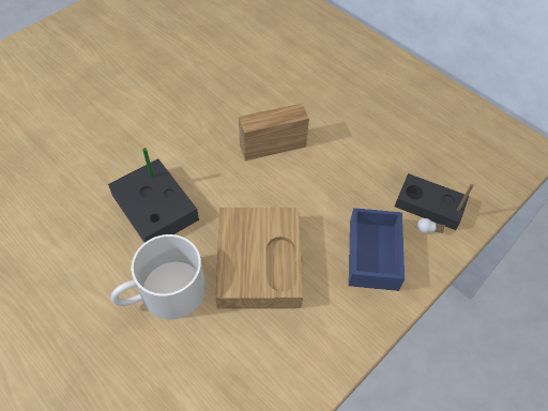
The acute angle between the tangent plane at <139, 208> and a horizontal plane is 0 deg.
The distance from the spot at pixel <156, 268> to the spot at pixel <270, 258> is 7 inches.
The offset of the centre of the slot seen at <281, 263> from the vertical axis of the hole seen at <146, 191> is 9 inches.
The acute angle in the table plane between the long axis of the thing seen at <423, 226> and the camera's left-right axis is 12 deg.
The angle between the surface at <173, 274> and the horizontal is 0 deg.
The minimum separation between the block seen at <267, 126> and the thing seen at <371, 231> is 6 inches.
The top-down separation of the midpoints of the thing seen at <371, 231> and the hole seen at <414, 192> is 5 inches.
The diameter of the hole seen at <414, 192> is 1 inch.
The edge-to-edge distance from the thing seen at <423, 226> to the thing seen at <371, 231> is 1 inch.
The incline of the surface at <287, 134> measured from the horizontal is 90 deg.
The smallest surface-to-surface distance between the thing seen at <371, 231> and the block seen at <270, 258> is 3 inches.
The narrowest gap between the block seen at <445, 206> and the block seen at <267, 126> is 7 inches.
